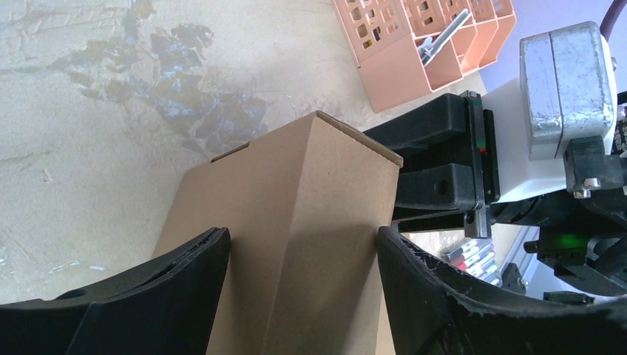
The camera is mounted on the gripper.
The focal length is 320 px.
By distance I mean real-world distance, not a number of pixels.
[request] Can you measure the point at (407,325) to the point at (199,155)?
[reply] Estimated: 0.237 m.
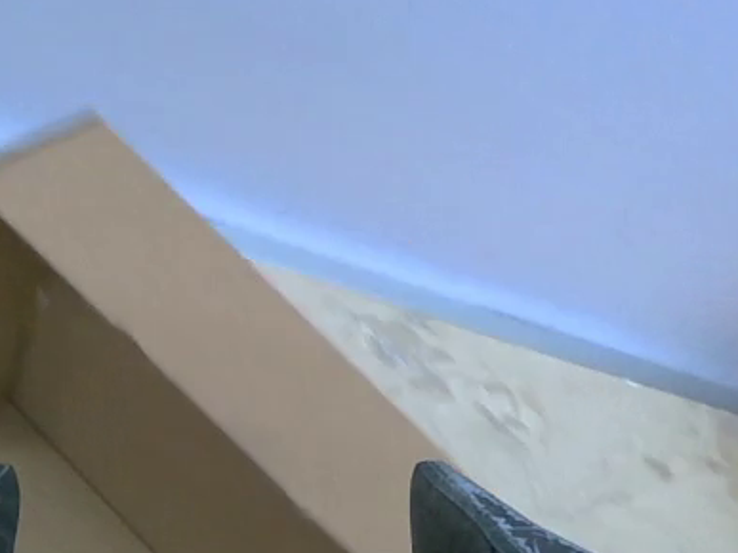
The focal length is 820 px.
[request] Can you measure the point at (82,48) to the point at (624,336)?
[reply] Estimated: 0.437 m.
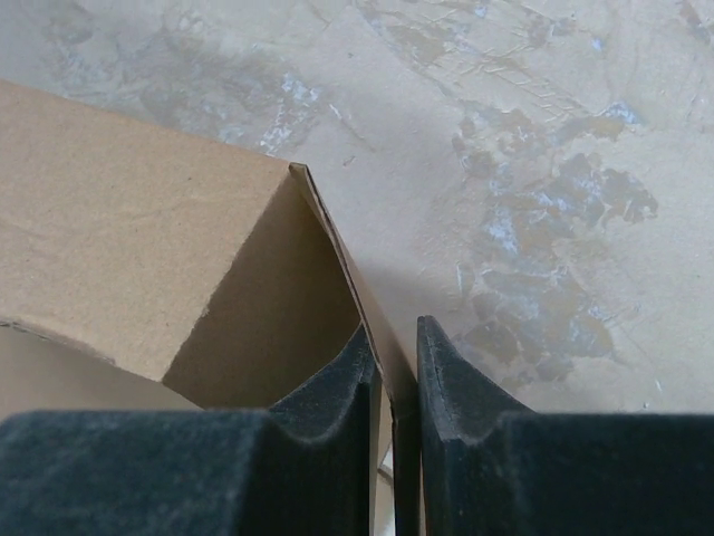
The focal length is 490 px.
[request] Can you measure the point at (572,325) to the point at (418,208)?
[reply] Estimated: 0.113 m.
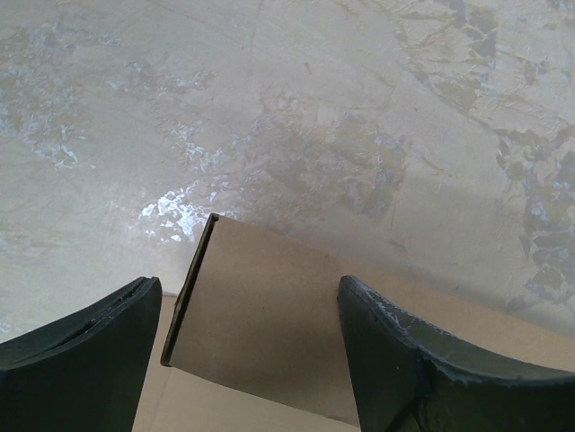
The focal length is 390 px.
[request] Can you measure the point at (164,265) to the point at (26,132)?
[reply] Estimated: 0.154 m.
